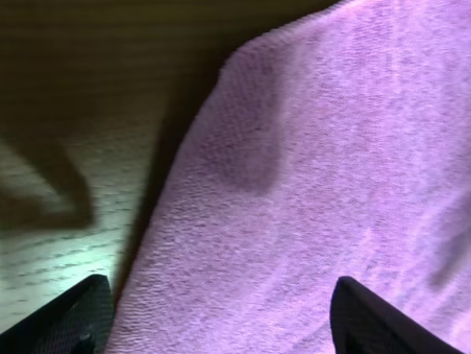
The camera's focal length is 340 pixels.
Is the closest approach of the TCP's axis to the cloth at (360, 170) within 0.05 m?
No.
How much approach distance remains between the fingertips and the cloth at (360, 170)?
0.068 m.
